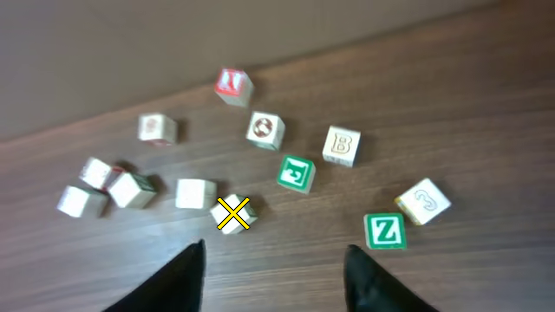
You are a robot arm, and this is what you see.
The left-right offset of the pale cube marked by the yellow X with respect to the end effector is 4.3 cm to the left.
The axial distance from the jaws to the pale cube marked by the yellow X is 16.3 cm.
